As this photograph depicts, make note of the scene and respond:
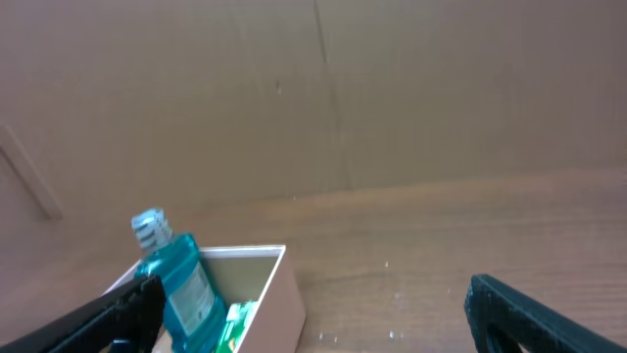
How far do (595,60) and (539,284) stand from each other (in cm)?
37.1

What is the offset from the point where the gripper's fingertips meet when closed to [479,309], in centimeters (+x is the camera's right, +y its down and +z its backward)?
(4.7, 0.2, 0.8)

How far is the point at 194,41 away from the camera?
590 mm

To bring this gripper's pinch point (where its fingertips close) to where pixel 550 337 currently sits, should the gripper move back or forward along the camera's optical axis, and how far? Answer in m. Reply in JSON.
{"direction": "back", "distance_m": 0.033}

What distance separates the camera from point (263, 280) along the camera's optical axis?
368 millimetres

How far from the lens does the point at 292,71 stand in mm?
580

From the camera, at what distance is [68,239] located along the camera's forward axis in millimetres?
753

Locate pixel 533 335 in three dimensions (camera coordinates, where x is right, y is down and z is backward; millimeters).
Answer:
(47, 34, -66)

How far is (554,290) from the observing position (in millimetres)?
333

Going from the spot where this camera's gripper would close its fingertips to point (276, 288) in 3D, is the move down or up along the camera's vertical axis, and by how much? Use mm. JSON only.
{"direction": "down", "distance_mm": 74}

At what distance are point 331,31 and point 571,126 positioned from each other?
0.43 m

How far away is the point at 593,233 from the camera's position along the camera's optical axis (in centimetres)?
39.2

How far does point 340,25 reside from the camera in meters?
0.53

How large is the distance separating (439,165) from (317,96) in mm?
262

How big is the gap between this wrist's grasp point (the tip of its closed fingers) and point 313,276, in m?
0.36

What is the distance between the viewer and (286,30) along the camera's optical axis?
0.55 metres

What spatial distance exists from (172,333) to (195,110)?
45.1 centimetres

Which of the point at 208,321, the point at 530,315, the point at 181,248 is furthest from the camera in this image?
the point at 208,321

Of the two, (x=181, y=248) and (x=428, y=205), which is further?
(x=428, y=205)

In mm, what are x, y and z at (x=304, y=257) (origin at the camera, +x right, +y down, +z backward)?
(-10, 125, -483)

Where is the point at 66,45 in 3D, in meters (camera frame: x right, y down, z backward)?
(-0.503, -0.266, -0.646)

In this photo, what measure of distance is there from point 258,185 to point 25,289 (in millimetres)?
468

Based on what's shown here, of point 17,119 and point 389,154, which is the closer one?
point 389,154

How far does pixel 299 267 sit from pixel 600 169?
517 mm

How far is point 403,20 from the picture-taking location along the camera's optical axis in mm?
509

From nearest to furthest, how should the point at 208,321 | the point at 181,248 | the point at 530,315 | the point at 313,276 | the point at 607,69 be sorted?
the point at 530,315 < the point at 181,248 < the point at 208,321 < the point at 313,276 < the point at 607,69

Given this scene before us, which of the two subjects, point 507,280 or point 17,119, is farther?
point 17,119
